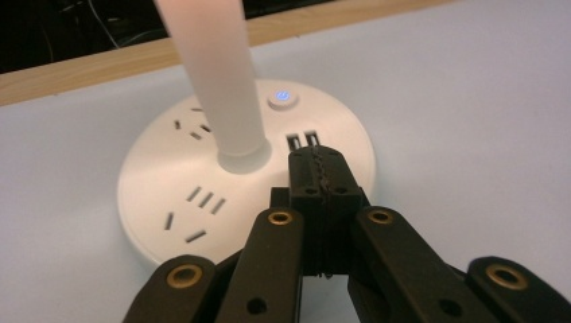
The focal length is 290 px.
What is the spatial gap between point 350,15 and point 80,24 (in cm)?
152.8

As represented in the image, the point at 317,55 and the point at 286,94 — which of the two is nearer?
the point at 286,94

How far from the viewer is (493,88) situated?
0.193 meters

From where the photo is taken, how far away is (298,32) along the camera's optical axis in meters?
0.290

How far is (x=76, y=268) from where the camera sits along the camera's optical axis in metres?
0.136

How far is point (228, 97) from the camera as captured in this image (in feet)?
0.326

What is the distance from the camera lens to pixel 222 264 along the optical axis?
6.6cm

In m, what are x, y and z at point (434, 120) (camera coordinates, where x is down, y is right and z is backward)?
(-0.025, 0.091, -0.178)

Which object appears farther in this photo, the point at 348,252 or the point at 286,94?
the point at 286,94

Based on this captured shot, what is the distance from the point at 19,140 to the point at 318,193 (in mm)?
224

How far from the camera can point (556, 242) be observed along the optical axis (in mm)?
126

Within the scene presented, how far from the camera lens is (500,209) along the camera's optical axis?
0.138 meters

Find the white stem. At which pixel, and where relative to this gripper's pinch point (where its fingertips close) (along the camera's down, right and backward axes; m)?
[214, 74], offset (-0.035, -0.032, 0.022)

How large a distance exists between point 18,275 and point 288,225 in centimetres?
14.7

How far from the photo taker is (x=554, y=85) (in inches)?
7.49

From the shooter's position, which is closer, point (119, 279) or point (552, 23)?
point (119, 279)

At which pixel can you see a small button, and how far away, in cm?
(282, 98), 15.3 cm

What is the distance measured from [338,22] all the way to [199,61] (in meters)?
0.251

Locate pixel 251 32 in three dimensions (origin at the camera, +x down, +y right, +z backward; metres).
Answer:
(-0.127, -0.034, -0.288)
